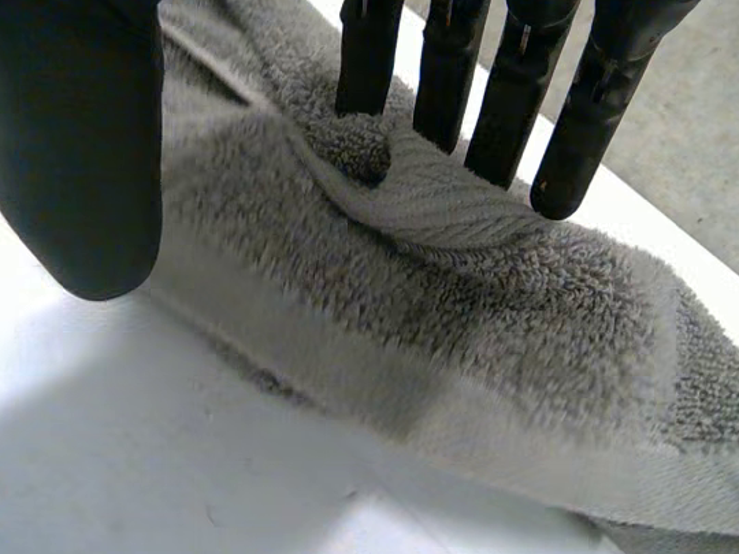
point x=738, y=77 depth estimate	51.2 centimetres
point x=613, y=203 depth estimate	49.4 centimetres
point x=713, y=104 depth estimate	52.9 centimetres
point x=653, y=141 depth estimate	56.5 centimetres
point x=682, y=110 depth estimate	54.3 centimetres
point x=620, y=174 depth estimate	59.2 centimetres
